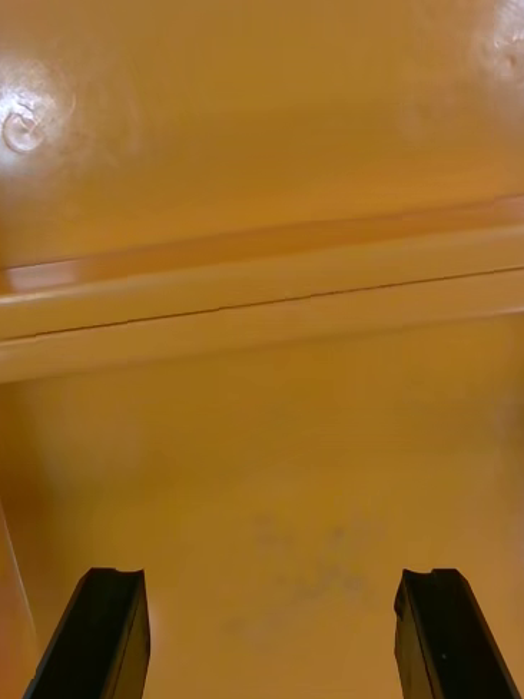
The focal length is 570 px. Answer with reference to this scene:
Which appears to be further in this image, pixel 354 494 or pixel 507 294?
pixel 354 494

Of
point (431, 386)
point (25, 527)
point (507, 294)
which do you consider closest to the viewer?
point (507, 294)

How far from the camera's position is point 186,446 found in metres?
0.273

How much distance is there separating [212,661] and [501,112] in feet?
0.985

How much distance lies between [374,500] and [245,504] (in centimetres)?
6.3

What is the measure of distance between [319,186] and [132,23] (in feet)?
0.335

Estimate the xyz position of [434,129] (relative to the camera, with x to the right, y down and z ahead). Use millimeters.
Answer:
(73, -93, 231)

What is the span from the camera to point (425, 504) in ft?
0.912

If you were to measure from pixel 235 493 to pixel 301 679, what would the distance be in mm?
112

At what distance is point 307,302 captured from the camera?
0.189 meters

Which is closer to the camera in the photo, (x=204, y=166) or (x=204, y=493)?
(x=204, y=166)

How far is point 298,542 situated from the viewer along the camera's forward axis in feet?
0.934

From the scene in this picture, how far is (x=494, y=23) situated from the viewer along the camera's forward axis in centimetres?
21.9

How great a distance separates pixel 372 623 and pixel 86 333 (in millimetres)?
213

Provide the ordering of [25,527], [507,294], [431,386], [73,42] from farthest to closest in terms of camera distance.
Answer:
[25,527] > [431,386] > [73,42] > [507,294]

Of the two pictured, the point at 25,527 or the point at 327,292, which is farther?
the point at 25,527

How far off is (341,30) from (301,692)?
0.323m

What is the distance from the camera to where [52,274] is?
0.729 ft

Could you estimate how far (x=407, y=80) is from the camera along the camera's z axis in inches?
8.90

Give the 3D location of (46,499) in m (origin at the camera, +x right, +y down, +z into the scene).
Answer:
(-0.105, 0.073, 0.282)

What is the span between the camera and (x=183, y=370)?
26.3cm

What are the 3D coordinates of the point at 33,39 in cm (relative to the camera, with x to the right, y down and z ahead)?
(-9.5, -12.8, 22.6)

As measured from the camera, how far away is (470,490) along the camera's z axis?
0.276 metres
